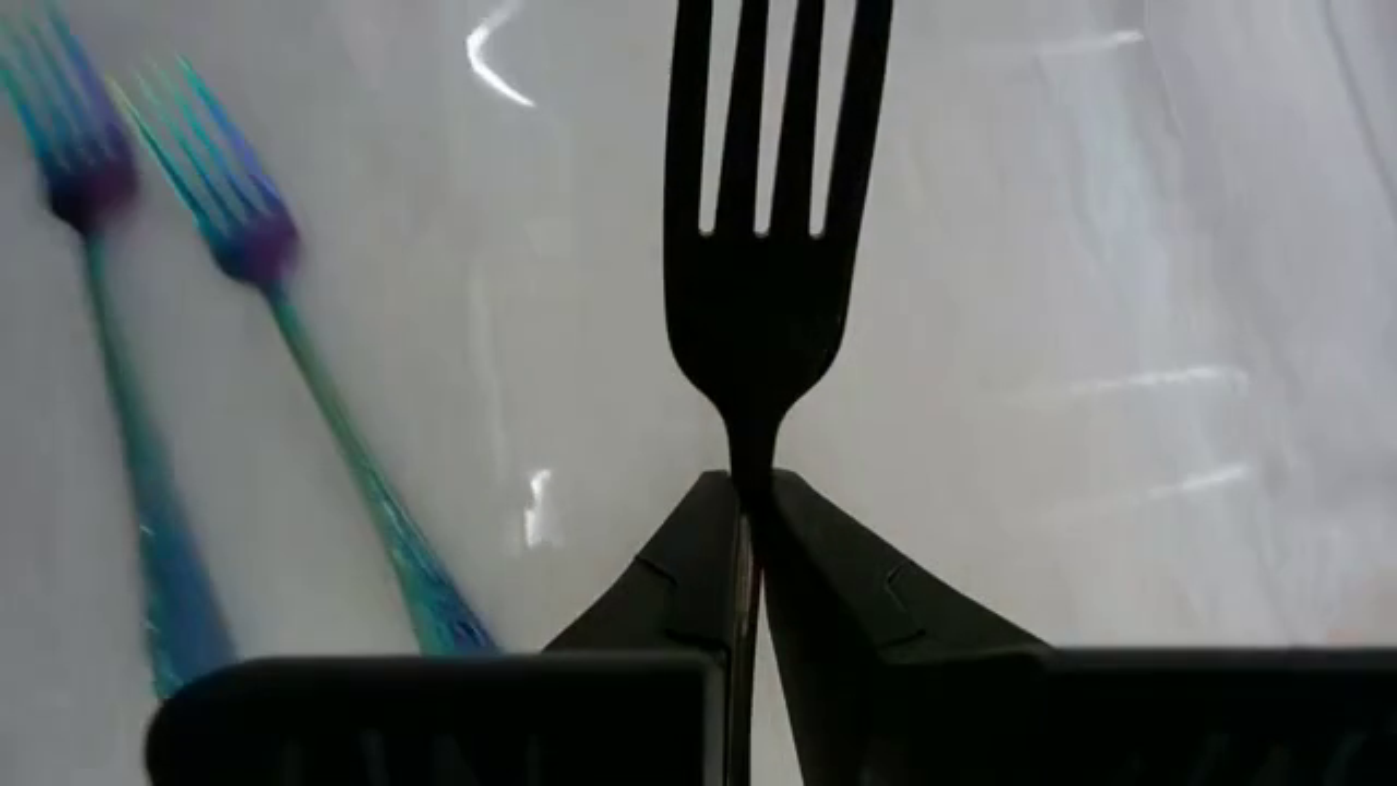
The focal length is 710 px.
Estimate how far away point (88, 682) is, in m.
0.202
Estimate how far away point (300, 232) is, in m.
0.234
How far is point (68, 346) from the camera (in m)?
0.218
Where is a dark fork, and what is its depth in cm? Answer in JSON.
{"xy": [754, 284], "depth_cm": 10.0}
